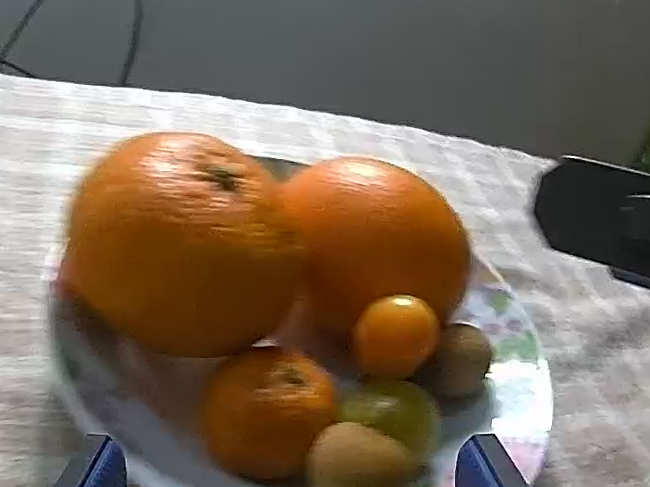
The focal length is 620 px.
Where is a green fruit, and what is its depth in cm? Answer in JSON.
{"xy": [394, 407], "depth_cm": 17.7}
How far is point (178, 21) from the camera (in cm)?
57.9
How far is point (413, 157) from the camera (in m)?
0.380
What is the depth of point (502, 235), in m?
0.341
